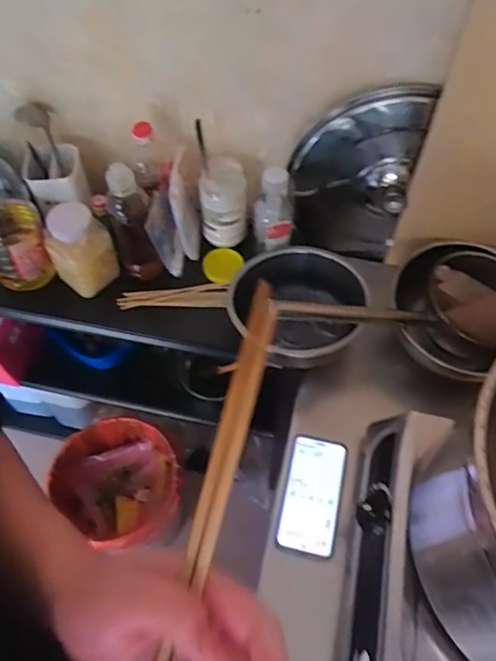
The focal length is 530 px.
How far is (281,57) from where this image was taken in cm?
82.9

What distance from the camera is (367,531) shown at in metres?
0.715

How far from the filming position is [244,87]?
0.850 m

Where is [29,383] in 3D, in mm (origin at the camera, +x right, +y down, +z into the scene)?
(-509, 123, 1239)

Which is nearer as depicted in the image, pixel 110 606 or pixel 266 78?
pixel 110 606

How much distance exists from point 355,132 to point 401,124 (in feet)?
0.227

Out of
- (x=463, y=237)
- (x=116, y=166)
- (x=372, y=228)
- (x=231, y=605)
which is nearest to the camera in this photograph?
(x=231, y=605)

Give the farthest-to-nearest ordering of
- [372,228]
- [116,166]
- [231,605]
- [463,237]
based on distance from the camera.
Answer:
[372,228]
[463,237]
[116,166]
[231,605]

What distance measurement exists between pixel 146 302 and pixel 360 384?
0.410 metres

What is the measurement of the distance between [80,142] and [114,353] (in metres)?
0.456

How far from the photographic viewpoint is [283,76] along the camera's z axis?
86.3cm

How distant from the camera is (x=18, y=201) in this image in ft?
3.007

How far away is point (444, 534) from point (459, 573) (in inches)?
1.92

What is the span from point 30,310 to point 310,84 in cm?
62.3

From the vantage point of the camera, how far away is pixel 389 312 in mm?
801

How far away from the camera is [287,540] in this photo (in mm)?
740

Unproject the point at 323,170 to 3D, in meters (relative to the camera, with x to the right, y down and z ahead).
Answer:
(0.129, -0.274, 0.910)

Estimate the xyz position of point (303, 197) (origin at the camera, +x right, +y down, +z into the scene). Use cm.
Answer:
(10.2, -24.7, 98.2)

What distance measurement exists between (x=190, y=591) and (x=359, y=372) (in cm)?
69.0

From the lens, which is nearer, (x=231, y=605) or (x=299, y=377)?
(x=231, y=605)

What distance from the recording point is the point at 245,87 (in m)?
0.852

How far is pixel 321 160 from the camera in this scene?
2.853 ft

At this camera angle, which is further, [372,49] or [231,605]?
[372,49]
